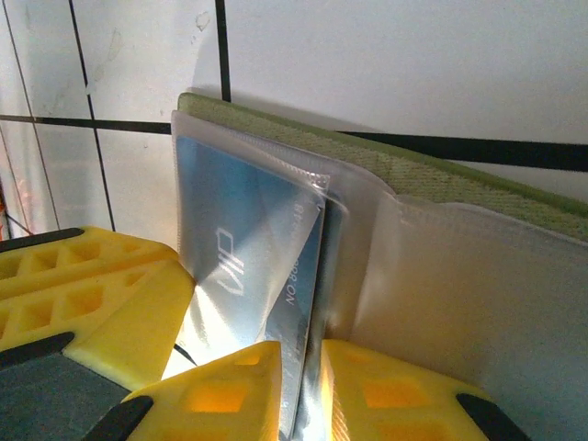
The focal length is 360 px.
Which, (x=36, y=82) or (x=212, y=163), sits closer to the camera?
(x=212, y=163)

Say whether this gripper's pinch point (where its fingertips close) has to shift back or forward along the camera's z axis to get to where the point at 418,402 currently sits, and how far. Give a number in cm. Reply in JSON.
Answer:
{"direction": "back", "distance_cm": 2.9}

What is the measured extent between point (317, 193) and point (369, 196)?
1.2 centimetres

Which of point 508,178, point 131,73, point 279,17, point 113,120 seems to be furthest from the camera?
point 113,120

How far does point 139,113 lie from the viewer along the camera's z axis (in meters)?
0.136

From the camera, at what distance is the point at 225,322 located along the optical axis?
121 millimetres

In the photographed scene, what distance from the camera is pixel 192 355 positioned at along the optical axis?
15.6 cm

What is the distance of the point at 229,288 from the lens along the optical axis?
0.112 meters

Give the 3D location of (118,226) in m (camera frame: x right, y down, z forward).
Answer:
(-0.087, 0.001, 0.179)

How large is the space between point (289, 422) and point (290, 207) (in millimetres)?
68

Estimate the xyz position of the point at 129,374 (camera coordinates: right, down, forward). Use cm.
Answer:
(-4.6, 4.2, 10.0)

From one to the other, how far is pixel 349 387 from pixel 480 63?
59 mm

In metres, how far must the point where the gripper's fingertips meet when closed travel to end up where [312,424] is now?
0.025

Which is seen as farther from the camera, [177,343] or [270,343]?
[177,343]

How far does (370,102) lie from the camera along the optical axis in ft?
0.237

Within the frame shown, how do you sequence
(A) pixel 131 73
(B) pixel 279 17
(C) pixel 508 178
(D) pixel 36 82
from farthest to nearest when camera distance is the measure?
1. (D) pixel 36 82
2. (A) pixel 131 73
3. (B) pixel 279 17
4. (C) pixel 508 178

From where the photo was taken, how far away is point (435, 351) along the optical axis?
73 millimetres

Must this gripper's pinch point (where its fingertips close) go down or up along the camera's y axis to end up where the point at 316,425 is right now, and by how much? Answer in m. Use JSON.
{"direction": "down", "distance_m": 0.023}

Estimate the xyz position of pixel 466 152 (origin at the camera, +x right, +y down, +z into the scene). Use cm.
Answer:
(3.0, -1.3, 6.3)

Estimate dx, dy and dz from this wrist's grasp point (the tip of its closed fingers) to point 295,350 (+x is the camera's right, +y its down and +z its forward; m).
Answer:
(-0.002, -0.001, 0.004)

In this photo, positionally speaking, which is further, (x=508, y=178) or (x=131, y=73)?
(x=131, y=73)

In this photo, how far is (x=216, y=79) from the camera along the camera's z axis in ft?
0.334

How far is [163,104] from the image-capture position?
4.85 inches

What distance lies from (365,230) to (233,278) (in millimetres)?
50

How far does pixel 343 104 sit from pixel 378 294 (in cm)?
4.1

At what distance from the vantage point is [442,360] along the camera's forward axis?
0.239ft
